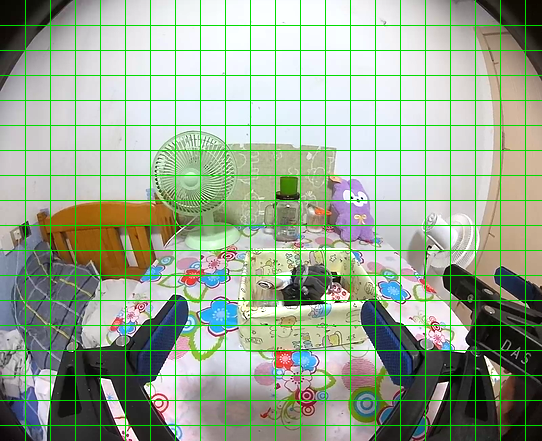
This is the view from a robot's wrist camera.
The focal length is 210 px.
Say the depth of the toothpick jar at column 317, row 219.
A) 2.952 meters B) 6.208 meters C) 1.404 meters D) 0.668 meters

D)

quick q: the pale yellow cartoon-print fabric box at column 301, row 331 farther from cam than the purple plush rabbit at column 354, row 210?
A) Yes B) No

B)

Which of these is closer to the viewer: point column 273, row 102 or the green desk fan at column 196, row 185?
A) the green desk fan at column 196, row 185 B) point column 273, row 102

A)

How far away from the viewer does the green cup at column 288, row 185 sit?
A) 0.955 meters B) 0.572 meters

B)

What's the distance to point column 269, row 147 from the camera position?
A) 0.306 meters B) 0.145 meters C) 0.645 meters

C)

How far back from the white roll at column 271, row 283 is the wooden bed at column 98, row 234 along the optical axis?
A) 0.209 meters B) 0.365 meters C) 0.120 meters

B)

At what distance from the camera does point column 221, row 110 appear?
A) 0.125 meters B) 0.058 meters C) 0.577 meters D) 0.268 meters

C)

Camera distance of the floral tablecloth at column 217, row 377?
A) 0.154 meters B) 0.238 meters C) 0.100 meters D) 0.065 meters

B)

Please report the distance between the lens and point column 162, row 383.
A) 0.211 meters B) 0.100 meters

A)

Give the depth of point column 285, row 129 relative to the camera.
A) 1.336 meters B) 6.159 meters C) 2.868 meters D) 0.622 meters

D)

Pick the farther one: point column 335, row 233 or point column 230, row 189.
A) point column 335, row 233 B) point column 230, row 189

A)

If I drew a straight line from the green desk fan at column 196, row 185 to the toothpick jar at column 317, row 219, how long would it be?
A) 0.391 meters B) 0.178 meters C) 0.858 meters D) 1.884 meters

A)

